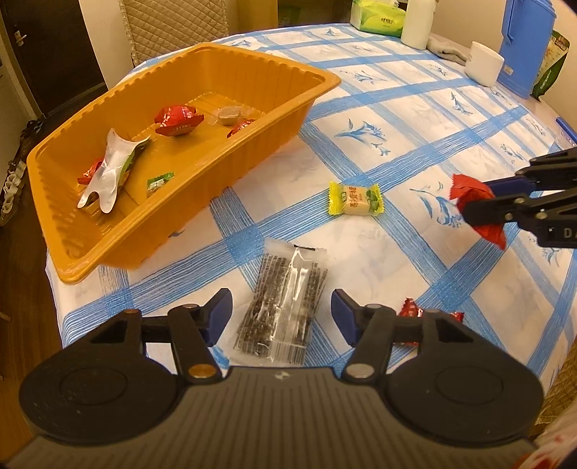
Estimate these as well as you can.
the surface at (264, 307) depth from viewpoint ... 15.5 cm.
the surface at (294, 198) distance from viewpoint ... 22.3 cm.
Euclidean distance the orange tray near (252, 152) to the white bottle near (418, 21) ... 58.4 cm.
the orange tray near (252, 152) camera distance ... 21.4 cm.
the surface at (370, 148) camera depth ... 25.9 cm.
the white cup near (484, 66) to the yellow-green candy near (355, 198) straight line ... 51.3 cm.
farther one between the white bottle near (418, 21) and the red snack packet near (472, 194) ... The white bottle.
the green tissue box near (379, 18) depth value ... 48.4 cm.
